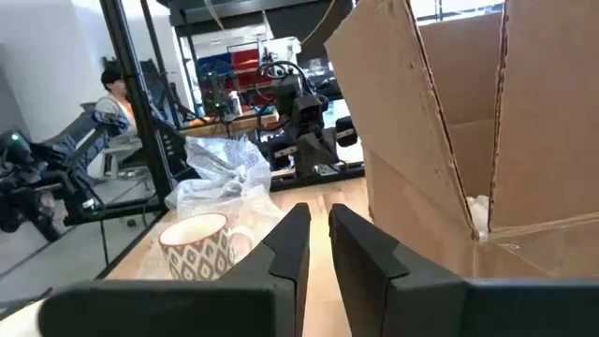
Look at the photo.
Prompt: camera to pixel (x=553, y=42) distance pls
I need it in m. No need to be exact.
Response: Somewhere near 0.13 metres.

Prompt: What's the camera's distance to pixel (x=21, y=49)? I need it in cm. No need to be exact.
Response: Close to 334 centimetres.

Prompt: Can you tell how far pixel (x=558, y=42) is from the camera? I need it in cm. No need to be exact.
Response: The camera is 13 centimetres from pixel (x=558, y=42).

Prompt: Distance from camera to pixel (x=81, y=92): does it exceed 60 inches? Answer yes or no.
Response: yes

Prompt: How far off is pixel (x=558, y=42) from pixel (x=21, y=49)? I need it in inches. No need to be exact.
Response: Somewhere around 185 inches.

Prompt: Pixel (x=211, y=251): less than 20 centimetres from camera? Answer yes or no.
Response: no

